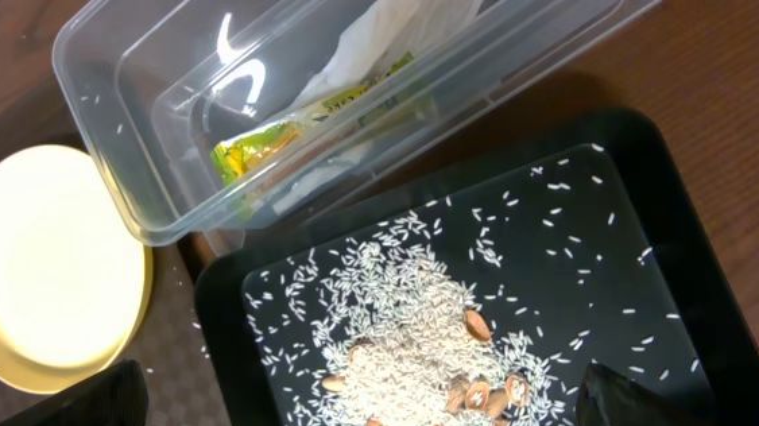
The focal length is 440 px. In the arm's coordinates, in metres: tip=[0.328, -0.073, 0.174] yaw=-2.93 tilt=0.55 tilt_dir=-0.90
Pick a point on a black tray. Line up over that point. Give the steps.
Black tray: at (619, 130)
Where the gripper would land: (432, 314)
Gap right in the image ≈ 0.099 m
Gap up in the image ≈ 0.102 m
Image right, in the arm's axes = (cos(yaw), sin(yaw)) = (cos(-2.93), sin(-2.93)) = (-0.978, -0.210)
Image up, in the arm's axes = (-sin(yaw), cos(yaw)) = (0.210, -0.978)
Move = gap right × image right + gap up × image up = 0.099 × (-0.978, -0.210) + 0.102 × (0.210, -0.978) = (-0.075, -0.121) m
New position = tip + move = (0.328, -0.073) + (-0.075, -0.121) = (0.253, -0.194) m
Distance to move = √((-0.075)² + (-0.121)²) = 0.142 m
Lined up before the move (within 0.02 m)? 0.142 ≥ 0.02, so no
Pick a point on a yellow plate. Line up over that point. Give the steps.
Yellow plate: at (50, 262)
Where the gripper would land: (432, 314)
Gap right in the image ≈ -0.299 m
Gap up in the image ≈ 0.030 m
Image right, in the arm's axes = (cos(yaw), sin(yaw)) = (cos(-2.93), sin(-2.93)) = (-0.978, -0.210)
Image up, in the arm's axes = (-sin(yaw), cos(yaw)) = (0.210, -0.978)
Move = gap right × image right + gap up × image up = -0.299 × (-0.978, -0.210) + 0.030 × (0.210, -0.978) = (0.299, 0.033) m
New position = tip + move = (0.328, -0.073) + (0.299, 0.033) = (0.627, -0.040) m
Distance to move = √(0.299² + 0.033²) = 0.301 m
Lined up before the move (within 0.02 m)? 0.301 ≥ 0.02, so no
